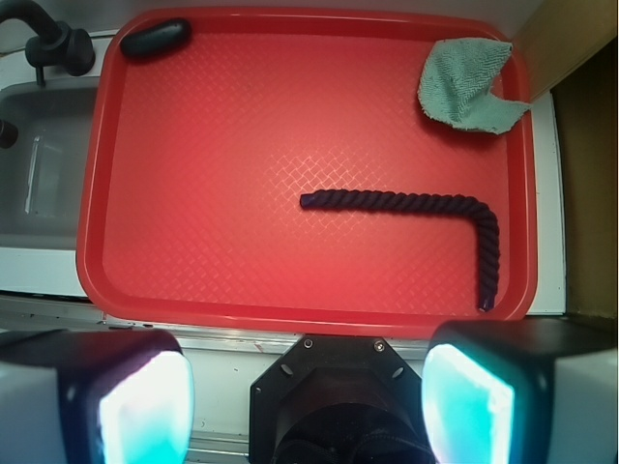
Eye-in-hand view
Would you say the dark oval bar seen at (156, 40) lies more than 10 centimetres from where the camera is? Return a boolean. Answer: true
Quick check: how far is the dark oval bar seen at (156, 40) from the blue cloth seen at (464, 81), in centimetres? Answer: approx. 29.2 centimetres
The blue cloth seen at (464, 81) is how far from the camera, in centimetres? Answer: approx. 27.4 centimetres
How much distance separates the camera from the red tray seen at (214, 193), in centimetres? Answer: approx. 29.5 centimetres
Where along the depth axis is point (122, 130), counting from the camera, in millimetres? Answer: approx. 303 millimetres
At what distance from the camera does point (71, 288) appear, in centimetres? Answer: approx. 29.1 centimetres
